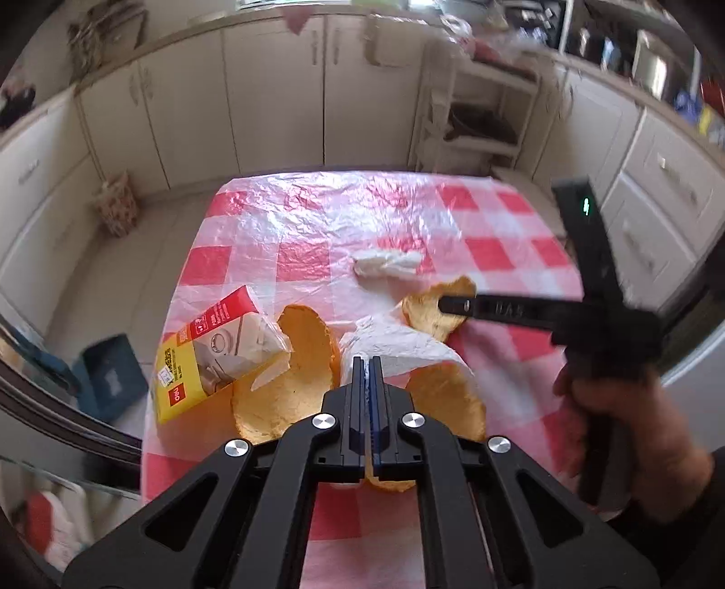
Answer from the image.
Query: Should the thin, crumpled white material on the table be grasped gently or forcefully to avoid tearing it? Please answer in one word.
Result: Gently
Query: Depth of the checked tablecloth near [490, 213] from the viewer? I need it in centimeters.
Result: 36.3 cm or so.
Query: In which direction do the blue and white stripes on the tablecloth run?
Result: The tablecloth has a red and white checked pattern rather than blue and white stripes.
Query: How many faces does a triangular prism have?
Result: Five faces
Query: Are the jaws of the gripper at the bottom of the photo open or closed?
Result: Closed, or very nearly so
